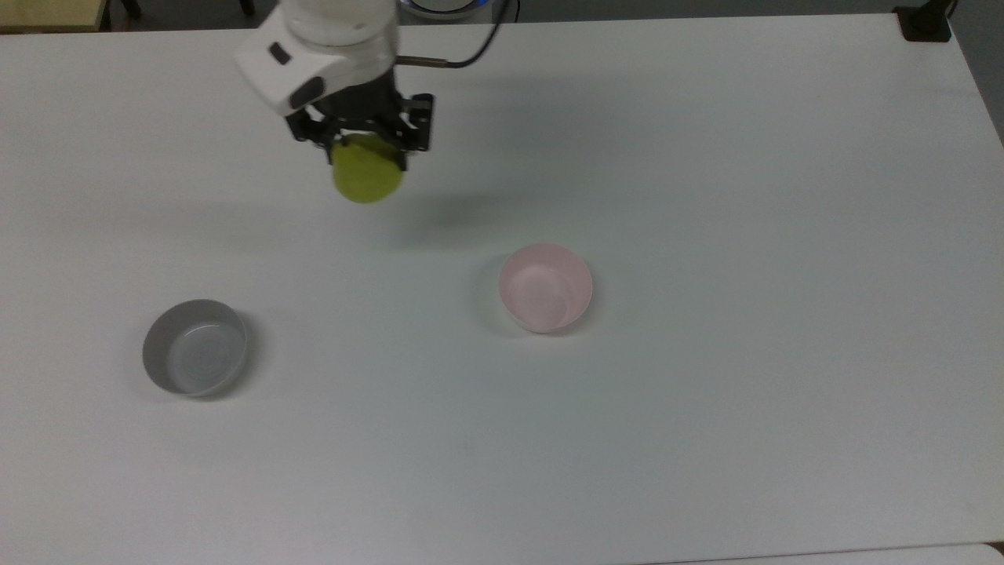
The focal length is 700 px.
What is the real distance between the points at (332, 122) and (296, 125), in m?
0.044
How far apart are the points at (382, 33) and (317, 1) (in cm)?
6.4
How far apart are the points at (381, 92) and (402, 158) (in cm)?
12.2
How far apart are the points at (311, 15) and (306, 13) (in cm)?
0.4
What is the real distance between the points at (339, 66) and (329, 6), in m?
0.055
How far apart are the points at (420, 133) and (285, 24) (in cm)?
17.4
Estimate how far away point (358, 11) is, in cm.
50.3
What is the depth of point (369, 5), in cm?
50.6
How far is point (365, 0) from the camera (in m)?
0.497
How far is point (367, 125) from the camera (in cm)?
65.5
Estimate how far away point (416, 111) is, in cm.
65.6
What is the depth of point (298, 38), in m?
0.526
